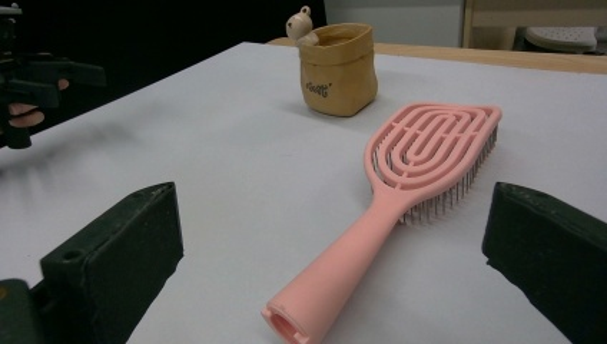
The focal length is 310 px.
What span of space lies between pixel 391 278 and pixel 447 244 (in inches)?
1.59

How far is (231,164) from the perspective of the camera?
0.308 meters

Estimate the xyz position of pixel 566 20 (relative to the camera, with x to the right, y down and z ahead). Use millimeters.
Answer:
(923, -528, 1085)

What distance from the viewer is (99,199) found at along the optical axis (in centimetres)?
31.1

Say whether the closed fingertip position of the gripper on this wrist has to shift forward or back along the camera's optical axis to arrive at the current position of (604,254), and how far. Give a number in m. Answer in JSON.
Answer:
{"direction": "back", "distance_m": 0.052}

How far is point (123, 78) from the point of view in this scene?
2.877 ft

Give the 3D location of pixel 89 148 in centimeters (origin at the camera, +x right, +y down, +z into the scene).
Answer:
(-29.2, -3.2, 42.3)

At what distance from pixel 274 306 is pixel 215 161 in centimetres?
20.8

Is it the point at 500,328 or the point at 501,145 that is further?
the point at 501,145

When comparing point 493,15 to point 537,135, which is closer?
point 537,135

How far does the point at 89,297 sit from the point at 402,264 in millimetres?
159

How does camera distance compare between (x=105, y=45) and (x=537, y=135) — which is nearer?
(x=537, y=135)

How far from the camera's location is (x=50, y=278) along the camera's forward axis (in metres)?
0.055

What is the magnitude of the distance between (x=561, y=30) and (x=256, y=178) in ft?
6.289

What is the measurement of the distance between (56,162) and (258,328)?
0.399m

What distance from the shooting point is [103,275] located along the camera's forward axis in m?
0.060

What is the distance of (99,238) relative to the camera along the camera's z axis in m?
0.062

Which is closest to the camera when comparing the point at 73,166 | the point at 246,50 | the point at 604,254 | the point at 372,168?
the point at 604,254

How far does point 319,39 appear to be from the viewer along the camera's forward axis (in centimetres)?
33.6

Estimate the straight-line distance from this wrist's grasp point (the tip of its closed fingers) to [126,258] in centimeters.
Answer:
6.7

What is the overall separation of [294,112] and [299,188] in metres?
0.142

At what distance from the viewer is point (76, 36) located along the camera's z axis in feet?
2.555

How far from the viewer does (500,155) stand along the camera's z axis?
231 mm

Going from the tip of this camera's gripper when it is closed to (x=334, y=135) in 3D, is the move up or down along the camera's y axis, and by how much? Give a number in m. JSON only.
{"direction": "up", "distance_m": 0.042}

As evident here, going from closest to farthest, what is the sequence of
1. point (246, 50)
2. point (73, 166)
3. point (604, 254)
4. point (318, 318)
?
1. point (604, 254)
2. point (318, 318)
3. point (73, 166)
4. point (246, 50)

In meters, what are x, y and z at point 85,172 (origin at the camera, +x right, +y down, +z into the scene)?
(-0.258, 0.001, 0.366)

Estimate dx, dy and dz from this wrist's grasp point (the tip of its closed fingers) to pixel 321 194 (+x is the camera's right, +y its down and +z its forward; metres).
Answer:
(0.006, 0.011, 0.131)
